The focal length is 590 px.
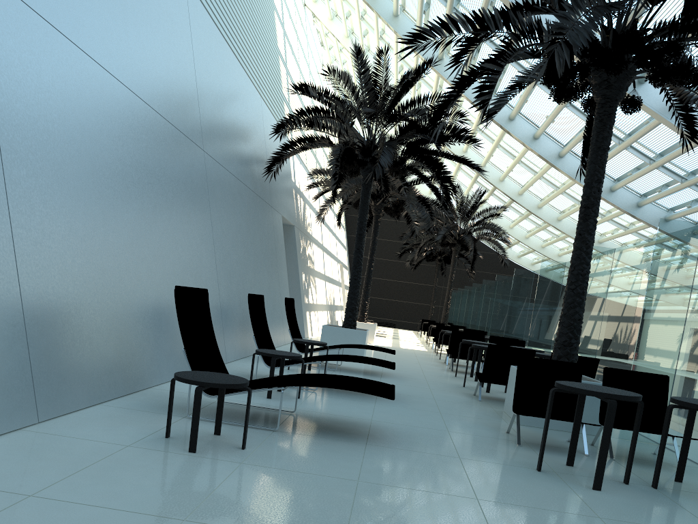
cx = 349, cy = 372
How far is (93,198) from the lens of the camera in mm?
5581

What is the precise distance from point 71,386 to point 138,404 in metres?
0.73

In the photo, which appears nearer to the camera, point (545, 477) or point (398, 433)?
point (545, 477)

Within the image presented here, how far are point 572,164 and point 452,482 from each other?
17.0m

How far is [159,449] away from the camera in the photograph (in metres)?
4.23

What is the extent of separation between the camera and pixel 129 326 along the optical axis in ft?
20.0

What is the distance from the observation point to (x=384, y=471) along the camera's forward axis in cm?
442

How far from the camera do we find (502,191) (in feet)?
80.3

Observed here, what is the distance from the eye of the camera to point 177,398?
6.15 m

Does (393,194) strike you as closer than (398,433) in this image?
No

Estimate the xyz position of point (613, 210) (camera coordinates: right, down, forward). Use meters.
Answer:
(9.40, -5.75, 21.09)

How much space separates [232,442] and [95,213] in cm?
268

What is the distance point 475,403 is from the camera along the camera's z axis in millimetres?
8662

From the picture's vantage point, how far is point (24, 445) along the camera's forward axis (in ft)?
12.8

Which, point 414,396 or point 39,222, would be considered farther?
point 414,396

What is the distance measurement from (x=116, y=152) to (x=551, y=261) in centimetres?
926

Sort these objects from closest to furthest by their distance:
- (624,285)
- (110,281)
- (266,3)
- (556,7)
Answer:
(110,281)
(556,7)
(624,285)
(266,3)

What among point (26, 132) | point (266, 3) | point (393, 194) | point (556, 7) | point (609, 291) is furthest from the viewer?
point (393, 194)

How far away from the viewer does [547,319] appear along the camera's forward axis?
41.6 feet

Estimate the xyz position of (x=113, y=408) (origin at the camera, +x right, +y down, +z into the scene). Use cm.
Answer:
(-210, 32, 530)

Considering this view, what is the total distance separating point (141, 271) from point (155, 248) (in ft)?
1.86

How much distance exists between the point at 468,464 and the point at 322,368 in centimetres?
566

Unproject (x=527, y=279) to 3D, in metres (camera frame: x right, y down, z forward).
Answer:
(4.61, -2.41, 15.36)
